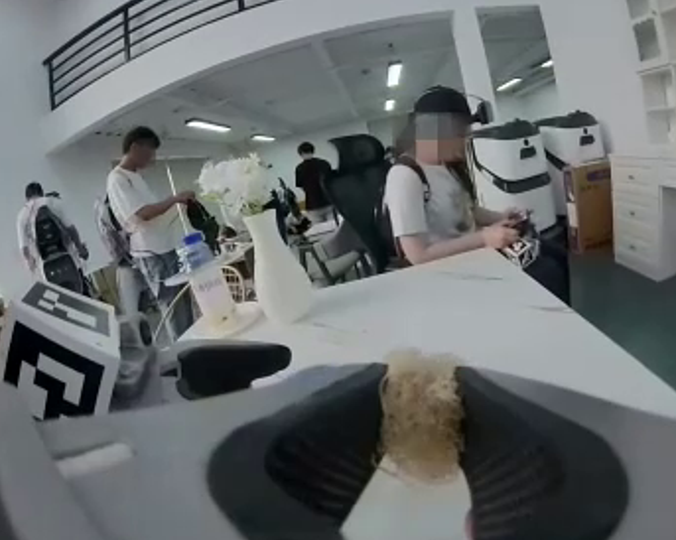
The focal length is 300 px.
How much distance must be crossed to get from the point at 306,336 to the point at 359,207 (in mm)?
876

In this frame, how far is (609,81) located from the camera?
137.6 cm

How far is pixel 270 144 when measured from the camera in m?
5.531

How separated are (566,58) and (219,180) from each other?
123.52 inches

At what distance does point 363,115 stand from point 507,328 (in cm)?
574.8

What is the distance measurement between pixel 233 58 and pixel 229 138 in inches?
115.57

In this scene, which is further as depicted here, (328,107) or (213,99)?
(328,107)

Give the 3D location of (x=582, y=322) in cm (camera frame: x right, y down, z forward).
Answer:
(29.3, 7.8, 28.9)

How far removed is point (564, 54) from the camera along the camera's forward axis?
1.770 metres

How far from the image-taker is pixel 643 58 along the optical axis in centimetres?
89.0

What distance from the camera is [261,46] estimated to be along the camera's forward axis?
95.76 inches

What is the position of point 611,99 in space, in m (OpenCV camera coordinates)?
(2.088, -1.309, 1.429)

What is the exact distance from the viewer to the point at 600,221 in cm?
159.3

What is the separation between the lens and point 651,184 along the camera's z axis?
952mm

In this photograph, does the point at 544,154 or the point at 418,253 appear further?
the point at 544,154

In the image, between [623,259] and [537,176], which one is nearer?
[623,259]

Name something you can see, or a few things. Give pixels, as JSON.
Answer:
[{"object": "scrubber", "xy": [424, 412]}]

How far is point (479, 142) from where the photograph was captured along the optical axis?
1822 mm
